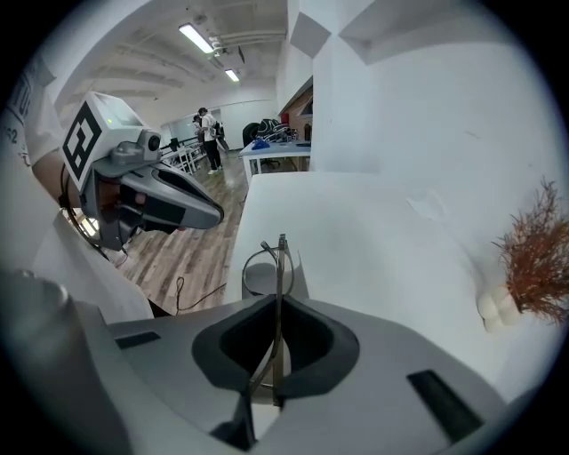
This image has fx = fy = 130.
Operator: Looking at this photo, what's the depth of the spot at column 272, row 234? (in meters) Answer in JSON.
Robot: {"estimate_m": 0.277}
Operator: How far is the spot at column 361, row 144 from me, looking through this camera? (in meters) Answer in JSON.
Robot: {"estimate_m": 0.623}
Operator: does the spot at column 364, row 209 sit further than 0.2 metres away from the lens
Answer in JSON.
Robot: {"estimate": true}
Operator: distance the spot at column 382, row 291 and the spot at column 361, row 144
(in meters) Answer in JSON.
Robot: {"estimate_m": 0.787}
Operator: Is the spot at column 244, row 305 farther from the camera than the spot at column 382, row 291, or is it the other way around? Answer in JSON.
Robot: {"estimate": "spot at column 382, row 291"}
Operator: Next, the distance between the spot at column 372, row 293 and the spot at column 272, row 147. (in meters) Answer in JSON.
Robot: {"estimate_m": 1.385}
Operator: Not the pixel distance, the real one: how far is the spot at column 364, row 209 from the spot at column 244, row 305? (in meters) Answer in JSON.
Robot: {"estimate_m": 0.366}
